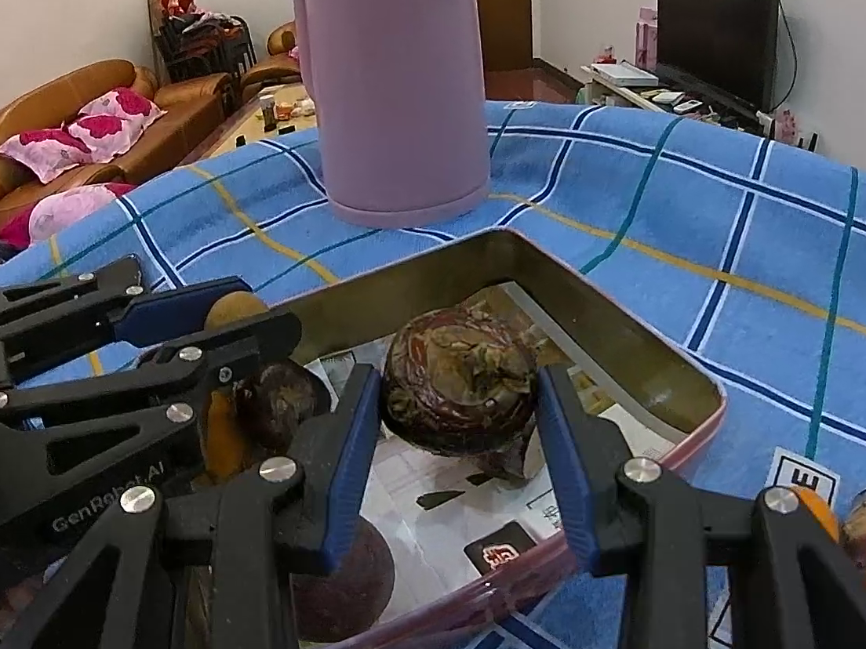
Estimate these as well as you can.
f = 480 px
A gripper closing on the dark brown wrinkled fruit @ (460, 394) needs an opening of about 3.6 cm.
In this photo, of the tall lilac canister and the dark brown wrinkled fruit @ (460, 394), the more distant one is the tall lilac canister.
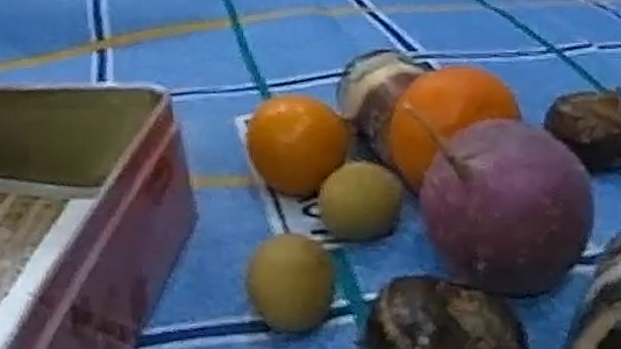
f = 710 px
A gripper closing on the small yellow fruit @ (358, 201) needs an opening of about 2.7 cm.
